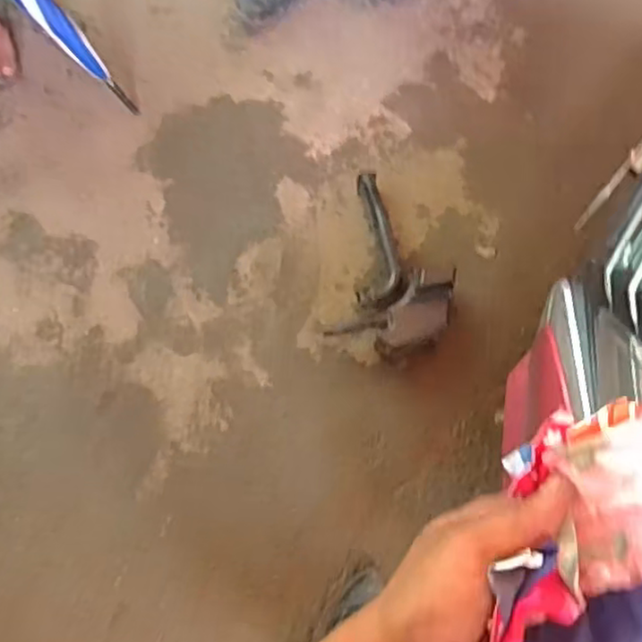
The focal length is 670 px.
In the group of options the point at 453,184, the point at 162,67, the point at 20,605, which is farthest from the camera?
the point at 162,67

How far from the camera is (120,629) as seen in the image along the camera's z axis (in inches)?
50.65

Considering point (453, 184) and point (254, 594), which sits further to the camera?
point (453, 184)

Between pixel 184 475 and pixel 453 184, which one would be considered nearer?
pixel 184 475

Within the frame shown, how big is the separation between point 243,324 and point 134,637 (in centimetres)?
62.0

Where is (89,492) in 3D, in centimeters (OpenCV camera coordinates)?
(-43.0, 32.7, 135.8)

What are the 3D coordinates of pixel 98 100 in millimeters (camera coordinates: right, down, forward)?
(-506, -515, 1664)

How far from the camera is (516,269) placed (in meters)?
1.417

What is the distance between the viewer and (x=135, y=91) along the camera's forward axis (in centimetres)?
166.9

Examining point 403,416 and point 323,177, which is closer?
point 403,416

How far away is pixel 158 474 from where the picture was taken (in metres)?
1.349

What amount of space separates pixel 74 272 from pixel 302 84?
66.9cm

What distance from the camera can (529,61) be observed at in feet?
5.323

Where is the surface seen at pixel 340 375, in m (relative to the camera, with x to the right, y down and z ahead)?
(0.048, 0.113, 1.398)

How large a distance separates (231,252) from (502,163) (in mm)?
655

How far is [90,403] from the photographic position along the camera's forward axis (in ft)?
4.659

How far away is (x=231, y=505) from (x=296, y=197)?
2.235 feet

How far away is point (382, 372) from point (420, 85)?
2.376 feet

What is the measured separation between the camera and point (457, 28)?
164.5 centimetres

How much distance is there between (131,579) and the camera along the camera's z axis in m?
1.307

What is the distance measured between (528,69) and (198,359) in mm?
1050

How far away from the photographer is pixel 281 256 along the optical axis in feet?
4.933

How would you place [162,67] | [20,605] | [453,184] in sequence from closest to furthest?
1. [20,605]
2. [453,184]
3. [162,67]
